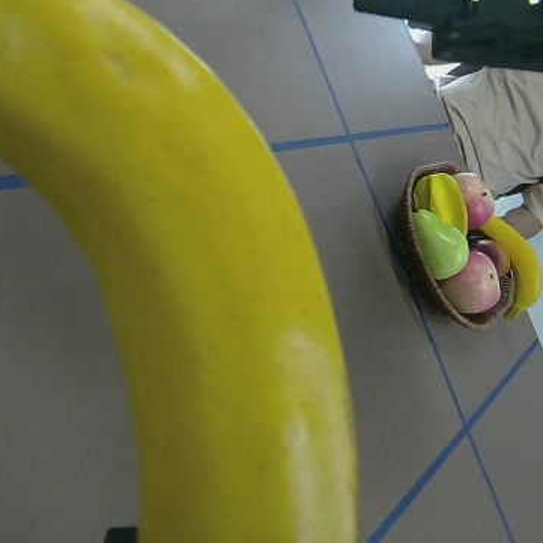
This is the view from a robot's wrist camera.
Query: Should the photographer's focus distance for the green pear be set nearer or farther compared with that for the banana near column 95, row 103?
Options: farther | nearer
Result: farther
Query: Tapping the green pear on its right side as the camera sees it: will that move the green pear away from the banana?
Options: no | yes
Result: no
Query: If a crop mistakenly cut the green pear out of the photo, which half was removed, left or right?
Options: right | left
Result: right
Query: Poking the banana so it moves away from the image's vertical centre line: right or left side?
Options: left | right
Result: right
